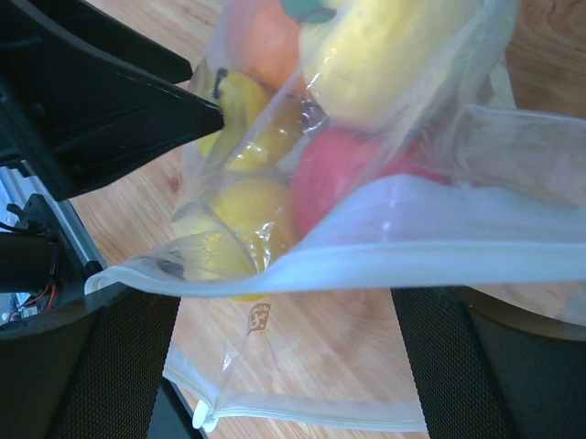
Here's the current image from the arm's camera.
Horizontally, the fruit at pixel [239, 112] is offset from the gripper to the left.
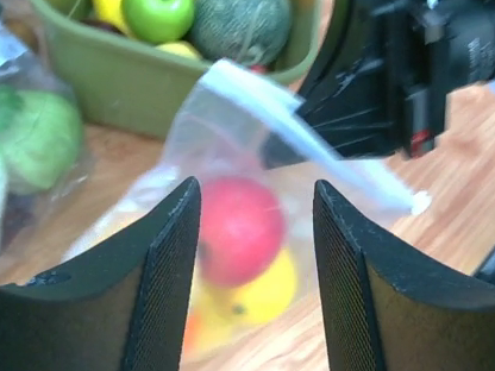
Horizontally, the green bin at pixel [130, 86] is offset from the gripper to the left.
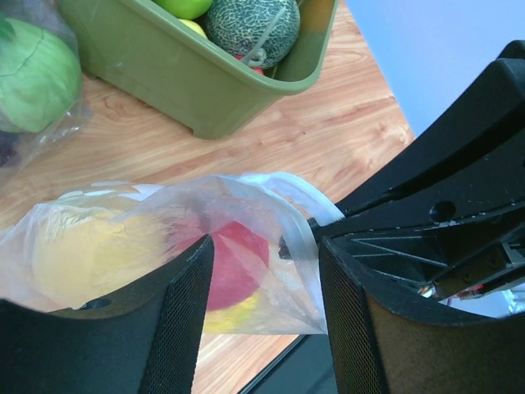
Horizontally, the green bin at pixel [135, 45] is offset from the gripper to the left.
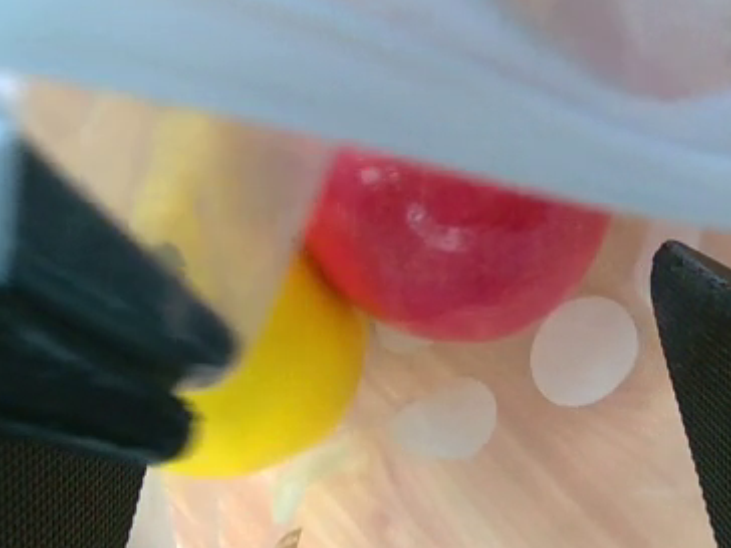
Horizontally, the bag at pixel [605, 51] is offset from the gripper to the right.
